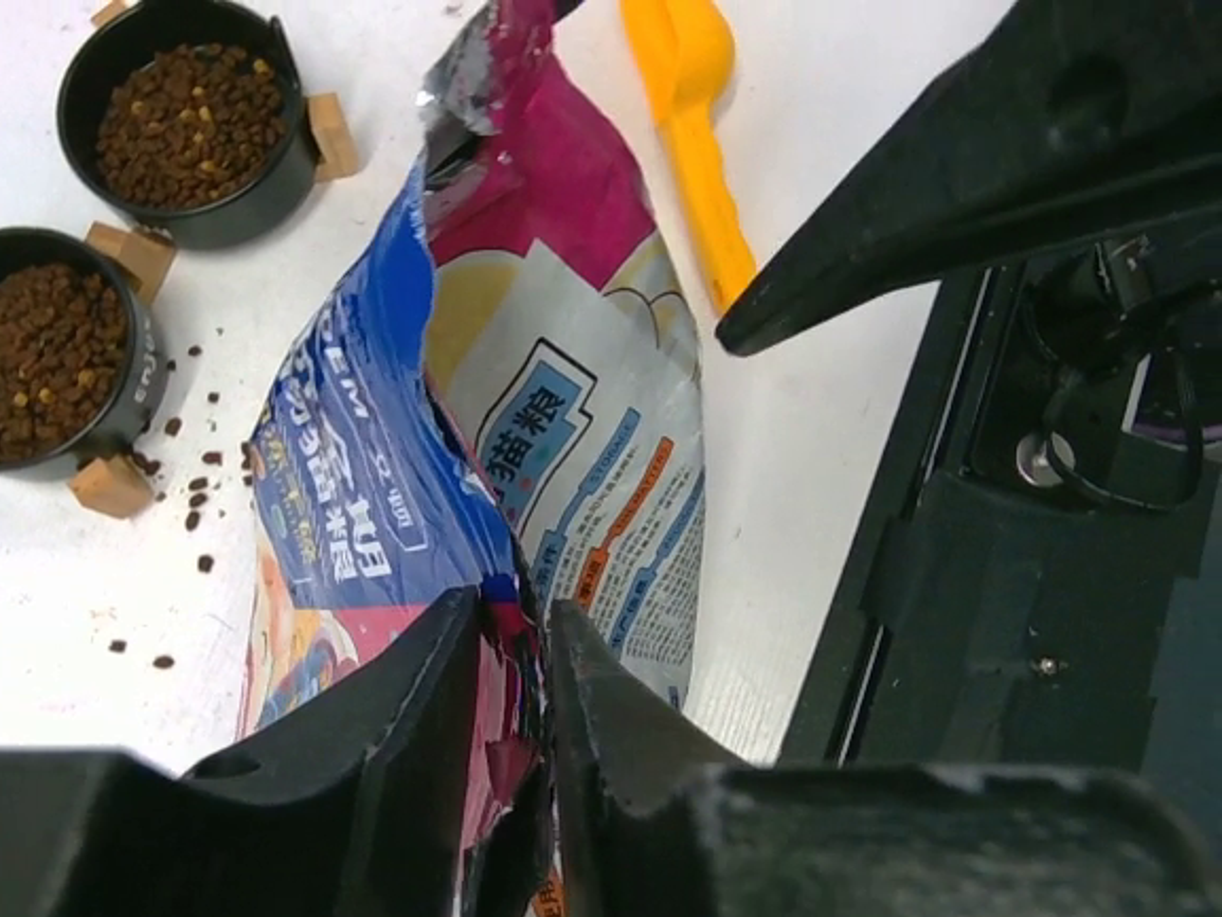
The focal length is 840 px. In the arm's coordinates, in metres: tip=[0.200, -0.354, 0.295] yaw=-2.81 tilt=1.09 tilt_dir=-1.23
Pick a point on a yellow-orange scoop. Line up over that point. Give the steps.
Yellow-orange scoop: at (678, 37)
Where the gripper would land: (512, 613)
Error right in the picture ≈ 0.065 m
Error up in the picture ≈ 0.313 m
Picture right, in the arm's axes = (cos(yaw), sin(yaw)) = (cos(-2.81), sin(-2.81)) = (-0.946, -0.326)
Picture up, in the arm's axes = (-sin(yaw), cos(yaw)) = (0.326, -0.946)
Move = error right × picture right + error up × picture up = 0.065 × (-0.946, -0.326) + 0.313 × (0.326, -0.946) = (0.041, -0.317) m
Goal = tip + move = (0.200, -0.354) + (0.041, -0.317) = (0.241, -0.671) m
Distance to move = √(0.041² + (-0.317)²) = 0.320 m
Already lined up (within 0.02 m)? 0.320 ≥ 0.02, so no
